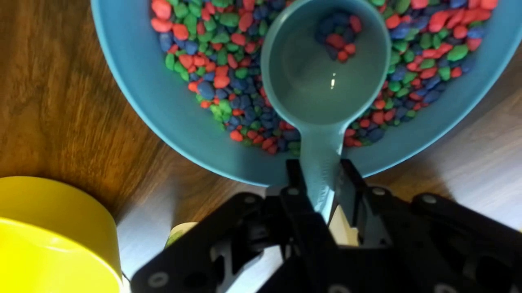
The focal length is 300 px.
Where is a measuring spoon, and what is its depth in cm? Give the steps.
Position in the image: (321, 102)
Endpoints: (261, 76), (360, 116)
Apparent size = sqrt((360 - 261)^2 + (116 - 76)^2) = 107 px
Real size ≈ 5.3 cm
Depth = focal length * real size / apparent size = 300 * 5.3 / 107 = 14.9 cm
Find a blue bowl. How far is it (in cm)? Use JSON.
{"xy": [139, 65], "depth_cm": 14.2}
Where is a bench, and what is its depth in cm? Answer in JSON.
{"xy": [485, 175], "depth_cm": 27.6}
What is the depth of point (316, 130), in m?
0.153
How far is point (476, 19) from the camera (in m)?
0.139
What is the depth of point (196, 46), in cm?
15.3
